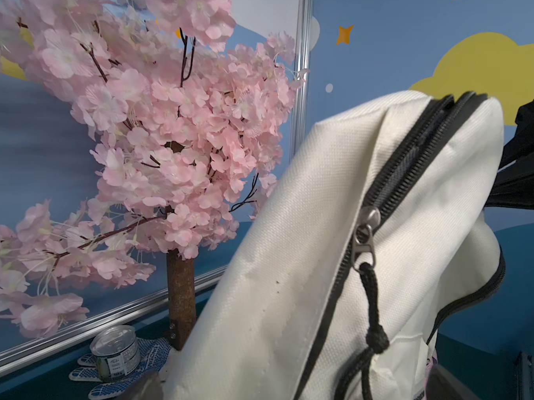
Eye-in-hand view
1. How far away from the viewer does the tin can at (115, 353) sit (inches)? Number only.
17.9
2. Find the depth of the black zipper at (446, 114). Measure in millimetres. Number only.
135
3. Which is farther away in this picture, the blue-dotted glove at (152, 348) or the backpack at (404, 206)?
blue-dotted glove
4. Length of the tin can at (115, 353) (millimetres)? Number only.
89
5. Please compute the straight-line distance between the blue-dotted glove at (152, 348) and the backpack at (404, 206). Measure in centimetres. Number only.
56.9
